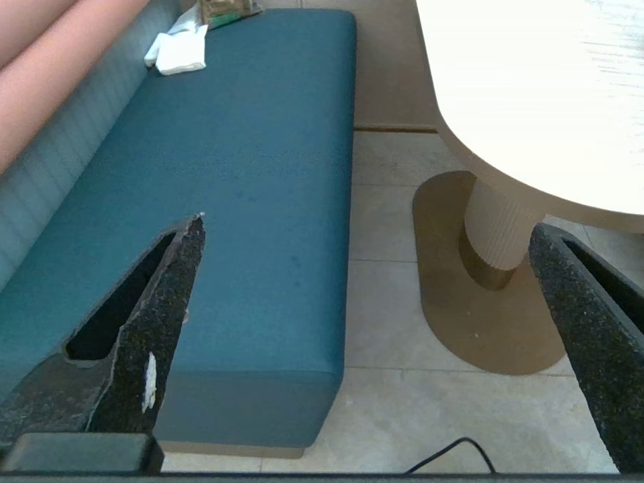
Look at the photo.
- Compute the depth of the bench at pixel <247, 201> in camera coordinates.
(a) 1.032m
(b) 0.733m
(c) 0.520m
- (b)
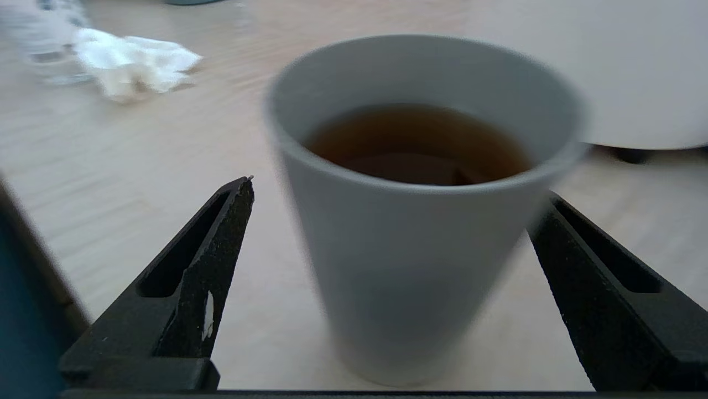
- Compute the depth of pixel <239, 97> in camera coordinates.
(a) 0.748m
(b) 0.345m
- (b)
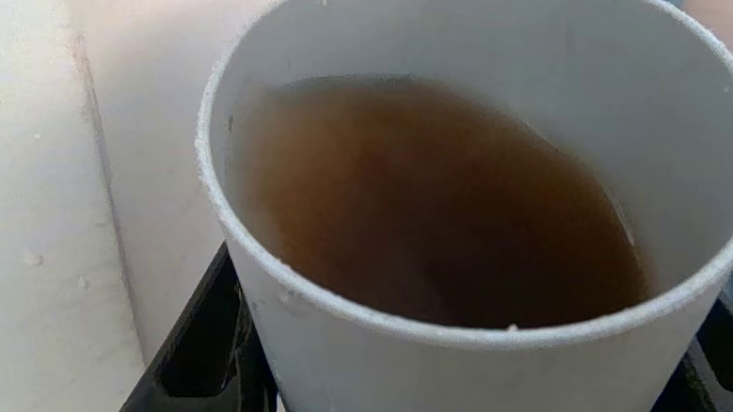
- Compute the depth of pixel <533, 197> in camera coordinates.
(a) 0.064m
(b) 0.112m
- (b)
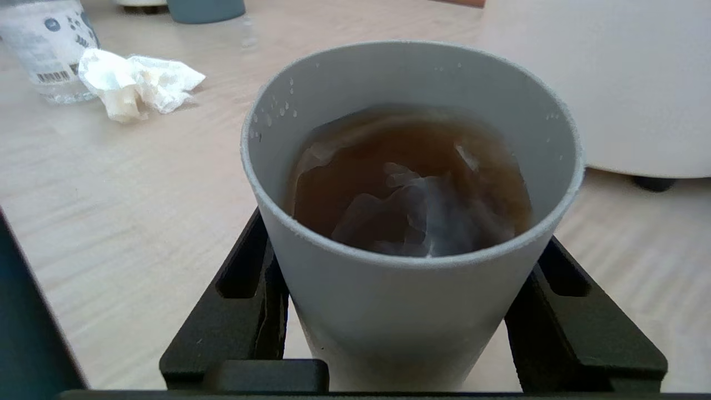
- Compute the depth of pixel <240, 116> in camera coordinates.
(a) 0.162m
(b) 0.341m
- (b)
